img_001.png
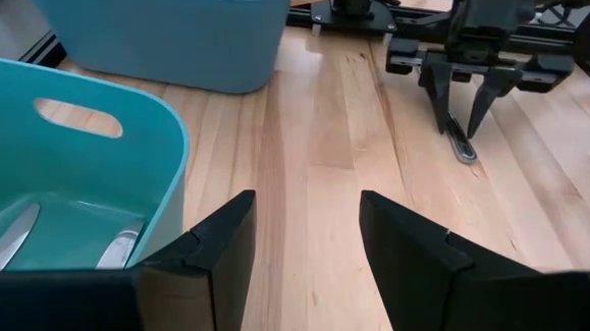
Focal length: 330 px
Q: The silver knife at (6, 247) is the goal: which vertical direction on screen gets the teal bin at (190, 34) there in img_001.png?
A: down
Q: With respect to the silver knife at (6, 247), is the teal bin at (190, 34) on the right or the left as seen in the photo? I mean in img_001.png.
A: right
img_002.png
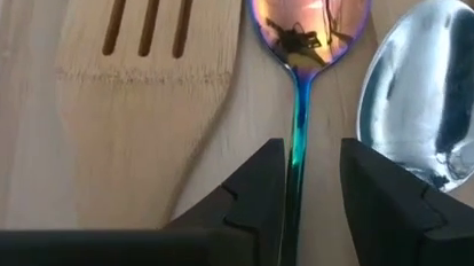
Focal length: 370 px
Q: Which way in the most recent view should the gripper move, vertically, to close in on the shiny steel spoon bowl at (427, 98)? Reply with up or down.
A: up
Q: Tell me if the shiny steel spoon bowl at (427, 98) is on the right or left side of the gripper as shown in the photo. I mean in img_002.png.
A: right
